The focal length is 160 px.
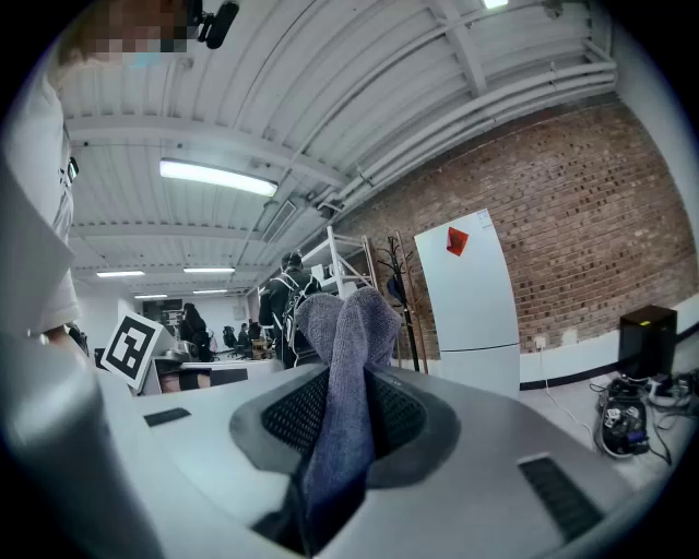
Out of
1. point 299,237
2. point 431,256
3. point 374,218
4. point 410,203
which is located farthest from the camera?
point 299,237

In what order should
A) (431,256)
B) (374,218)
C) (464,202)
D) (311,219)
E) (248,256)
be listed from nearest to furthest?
(431,256) → (464,202) → (374,218) → (311,219) → (248,256)

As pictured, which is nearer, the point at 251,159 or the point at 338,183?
the point at 251,159

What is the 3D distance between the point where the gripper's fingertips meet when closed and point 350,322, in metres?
0.03

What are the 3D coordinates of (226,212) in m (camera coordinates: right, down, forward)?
(-1.949, -1.127, 2.163)

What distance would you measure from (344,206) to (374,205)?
41.6cm

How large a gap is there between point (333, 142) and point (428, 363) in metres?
2.69

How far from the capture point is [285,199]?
7.512 feet

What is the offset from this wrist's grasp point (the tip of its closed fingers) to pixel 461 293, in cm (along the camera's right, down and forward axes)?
(71.8, 1.1, 82.6)

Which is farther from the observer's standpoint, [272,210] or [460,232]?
[272,210]

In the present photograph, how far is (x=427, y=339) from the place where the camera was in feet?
5.48

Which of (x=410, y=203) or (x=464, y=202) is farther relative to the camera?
(x=410, y=203)

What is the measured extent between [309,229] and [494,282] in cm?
265.3

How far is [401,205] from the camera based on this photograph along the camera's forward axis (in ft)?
5.99

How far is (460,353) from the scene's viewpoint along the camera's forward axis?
0.93m

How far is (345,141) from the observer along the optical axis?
1.53 metres

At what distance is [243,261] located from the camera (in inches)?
162.08

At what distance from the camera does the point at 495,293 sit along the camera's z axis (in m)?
0.79

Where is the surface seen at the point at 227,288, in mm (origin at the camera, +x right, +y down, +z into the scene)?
(-3586, 167, 4250)

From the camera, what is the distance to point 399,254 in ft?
6.17

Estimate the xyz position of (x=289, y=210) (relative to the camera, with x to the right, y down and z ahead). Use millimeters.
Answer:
(-844, -1040, 2173)

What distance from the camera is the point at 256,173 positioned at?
1635 mm

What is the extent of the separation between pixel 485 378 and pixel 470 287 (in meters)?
0.61

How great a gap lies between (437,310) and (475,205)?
113.3 centimetres

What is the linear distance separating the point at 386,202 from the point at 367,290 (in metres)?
2.17

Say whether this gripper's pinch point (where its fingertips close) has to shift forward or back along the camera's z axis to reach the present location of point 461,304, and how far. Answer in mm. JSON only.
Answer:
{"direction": "forward", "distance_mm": 827}

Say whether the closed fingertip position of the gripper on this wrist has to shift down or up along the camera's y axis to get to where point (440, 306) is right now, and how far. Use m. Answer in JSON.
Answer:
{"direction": "down", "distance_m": 0.103}
